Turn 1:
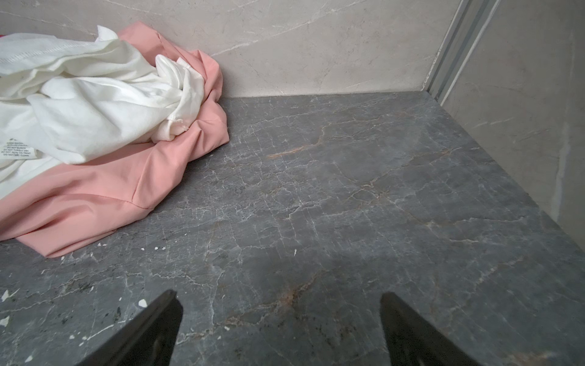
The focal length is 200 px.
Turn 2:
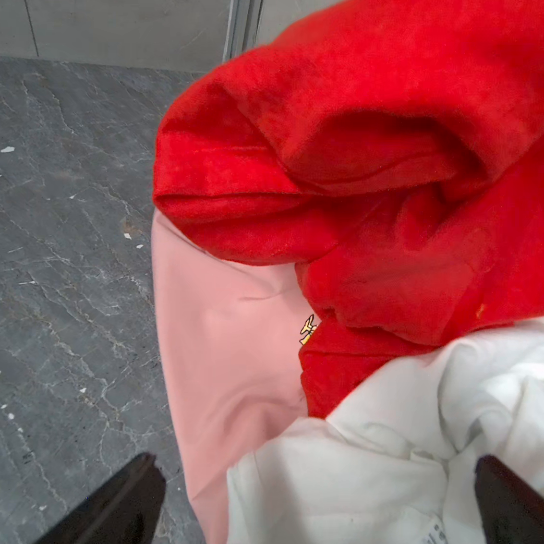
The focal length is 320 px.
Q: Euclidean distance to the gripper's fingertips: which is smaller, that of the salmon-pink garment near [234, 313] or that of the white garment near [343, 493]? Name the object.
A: white garment
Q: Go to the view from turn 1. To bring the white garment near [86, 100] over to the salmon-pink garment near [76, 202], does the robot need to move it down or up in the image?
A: down
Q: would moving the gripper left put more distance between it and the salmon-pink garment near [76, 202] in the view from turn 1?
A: nope
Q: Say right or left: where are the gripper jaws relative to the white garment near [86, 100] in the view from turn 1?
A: right
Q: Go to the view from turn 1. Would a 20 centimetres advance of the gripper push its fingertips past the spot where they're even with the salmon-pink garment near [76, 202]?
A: yep
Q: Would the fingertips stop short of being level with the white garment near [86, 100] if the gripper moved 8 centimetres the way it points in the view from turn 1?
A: yep
